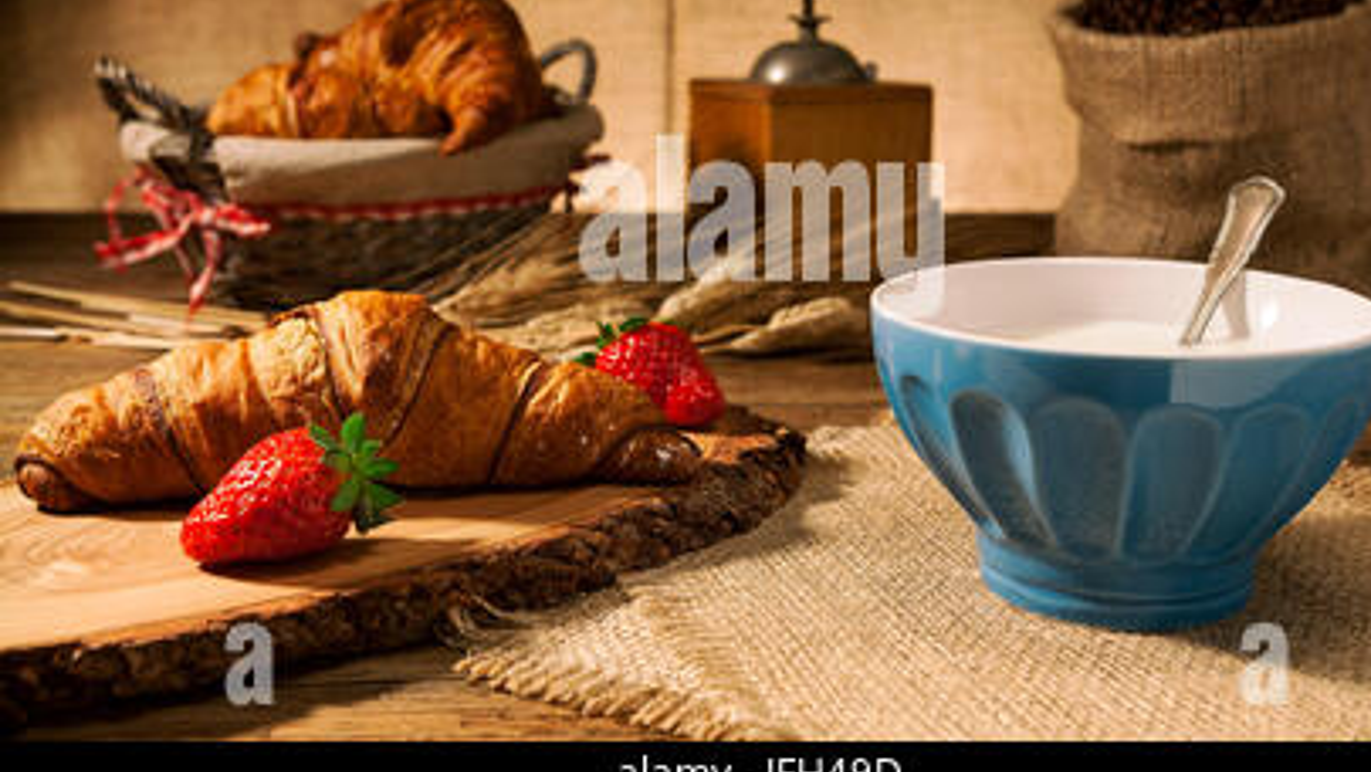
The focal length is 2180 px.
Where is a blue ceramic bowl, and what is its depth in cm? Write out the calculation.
Pixel: (1125, 421)
Opposite edges: (888, 394), (1355, 435)
Apparent size = sqrt((1355 - 888)**2 + (435 - 394)**2) = 469 px
Physical size ~ 11.0 cm
Depth = focal length * physical size / apparent size = 2180 * 11.0 / 469 = 51.1 cm
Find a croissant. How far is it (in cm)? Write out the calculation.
Pixel: (330, 380)
Opposite edges: (25, 435), (655, 408)
Apparent size = sqrt((655 - 25)**2 + (435 - 408)**2) = 631 px
Physical size ~ 16.4 cm
Depth = focal length * physical size / apparent size = 2180 * 16.4 / 631 = 56.7 cm
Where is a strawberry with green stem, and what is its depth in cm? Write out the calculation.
Pixel: (292, 496)
Opposite edges: (181, 543), (394, 462)
Apparent size = sqrt((394 - 181)**2 + (543 - 462)**2) = 228 px
Physical size ~ 5.5 cm
Depth = focal length * physical size / apparent size = 2180 * 5.5 / 228 = 52.6 cm
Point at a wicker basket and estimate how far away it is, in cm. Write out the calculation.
Pixel: (333, 211)
Opposite edges: (150, 177), (570, 191)
Apparent size = sqrt((570 - 150)**2 + (191 - 177)**2) = 420 px
Physical size ~ 16.2 cm
Depth = focal length * physical size / apparent size = 2180 * 16.2 / 420 = 84.1 cm
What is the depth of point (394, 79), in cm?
86.5
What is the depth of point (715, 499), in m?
0.576
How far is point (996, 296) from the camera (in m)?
0.575
